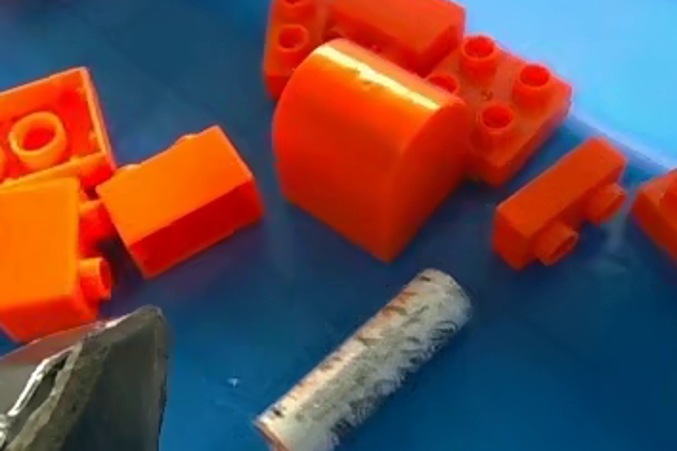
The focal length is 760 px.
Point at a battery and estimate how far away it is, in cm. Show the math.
Location: (360, 371)
Edge pixels: (343, 344), (390, 394)
Size in the image = √((390 − 343)² + (394 − 344)²) = 69 px
Physical size ≈ 1.3 cm
Distance = focal length × physical size / size in the image = 760 × 1.3 / 69 = 14.3 cm
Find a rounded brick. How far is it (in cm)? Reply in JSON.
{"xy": [366, 148], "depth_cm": 14.8}
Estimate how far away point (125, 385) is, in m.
0.080
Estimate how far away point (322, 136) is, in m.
0.153
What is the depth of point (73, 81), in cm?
18.2
